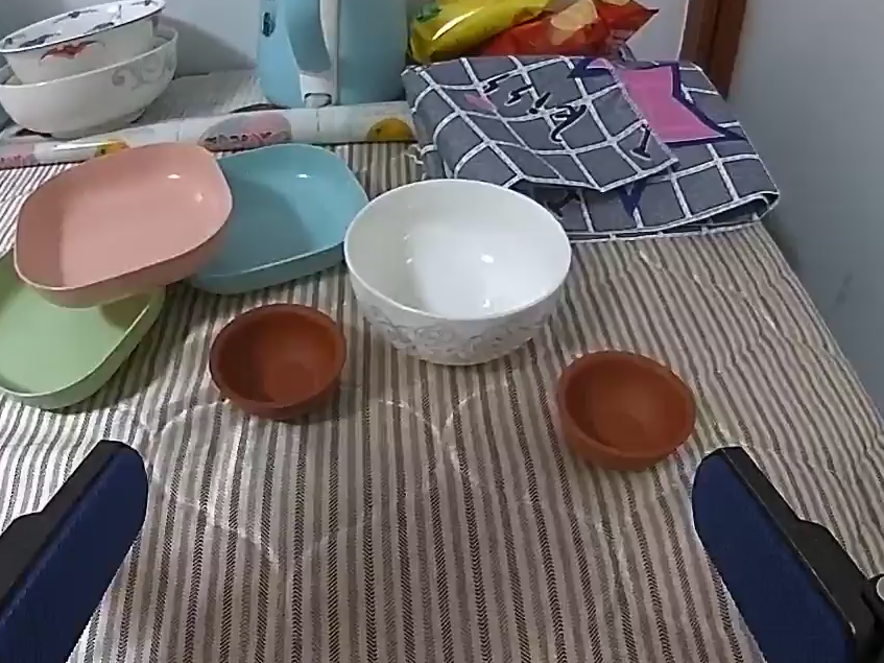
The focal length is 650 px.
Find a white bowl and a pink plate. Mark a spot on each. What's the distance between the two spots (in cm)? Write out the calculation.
White bowl: at (458, 268), depth ≈ 39.2 cm
Pink plate: at (122, 221), depth ≈ 40.1 cm
Difference across the image ≈ 22.6 cm
Depth difference = 40.1 - 39.2 = 0.9 cm
Distance = √(difference across the image² + depth difference²) = √(22.6² + 0.9²) = 22.6 cm
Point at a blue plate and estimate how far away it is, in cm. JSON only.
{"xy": [289, 211], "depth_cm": 46.0}
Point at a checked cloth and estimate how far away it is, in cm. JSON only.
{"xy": [592, 138], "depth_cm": 48.6}
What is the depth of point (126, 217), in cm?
40.2
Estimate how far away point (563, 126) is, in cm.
48.9
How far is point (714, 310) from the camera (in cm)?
39.4
